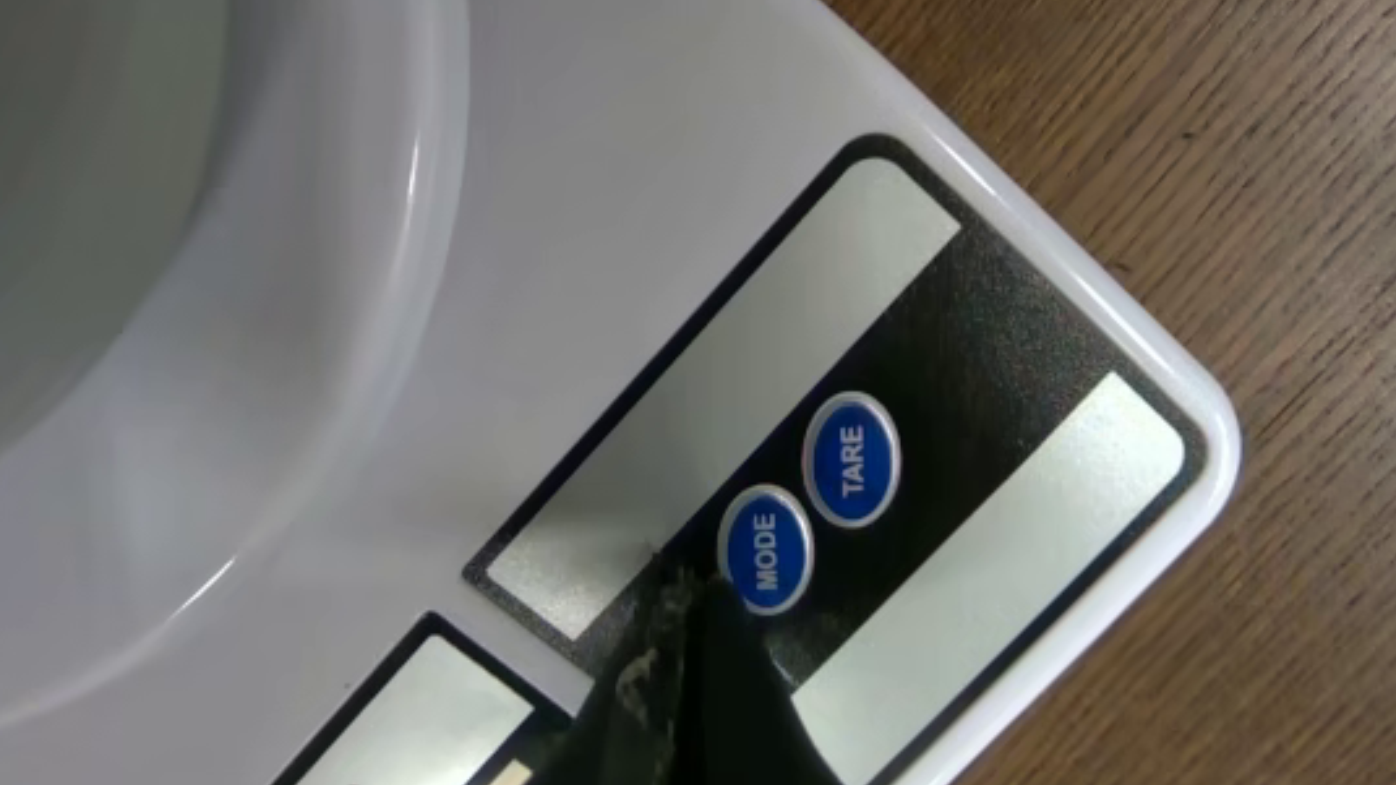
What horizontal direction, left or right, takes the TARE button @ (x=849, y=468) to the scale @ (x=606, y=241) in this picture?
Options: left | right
left
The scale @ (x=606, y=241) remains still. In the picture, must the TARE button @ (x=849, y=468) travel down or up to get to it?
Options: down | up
up
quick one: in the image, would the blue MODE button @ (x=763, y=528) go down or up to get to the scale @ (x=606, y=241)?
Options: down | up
up
